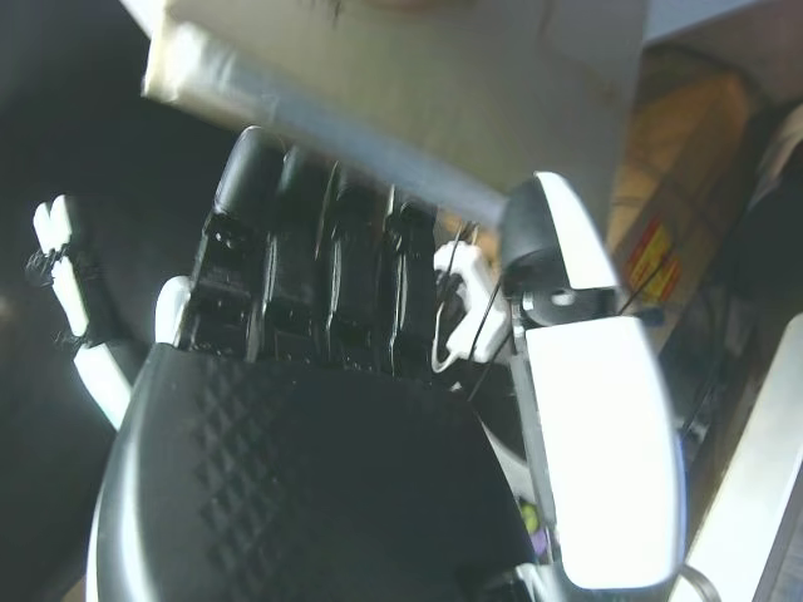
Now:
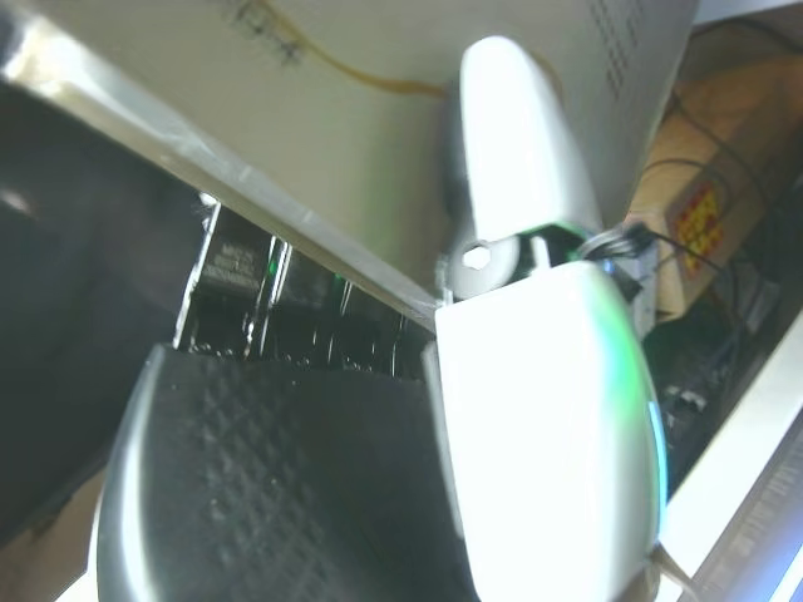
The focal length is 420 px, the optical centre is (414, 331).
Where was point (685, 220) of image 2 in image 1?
[636, 262]
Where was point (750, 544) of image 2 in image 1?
out of view
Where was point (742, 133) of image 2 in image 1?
[683, 160]
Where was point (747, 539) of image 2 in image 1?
out of view
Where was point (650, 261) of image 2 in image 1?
hidden
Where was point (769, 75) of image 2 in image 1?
[703, 97]
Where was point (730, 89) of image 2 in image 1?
[665, 116]
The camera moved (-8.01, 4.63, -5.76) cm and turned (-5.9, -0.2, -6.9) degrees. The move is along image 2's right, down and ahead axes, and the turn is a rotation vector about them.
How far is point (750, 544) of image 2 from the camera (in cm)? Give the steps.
Same point in image 1: out of view, so can't triangulate
Depth by eye: about 44.1 cm
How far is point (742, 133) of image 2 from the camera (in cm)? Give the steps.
Same point in image 1: (683, 160)
Lens distortion: too large to triangulate
Depth by eye: about 57.6 cm
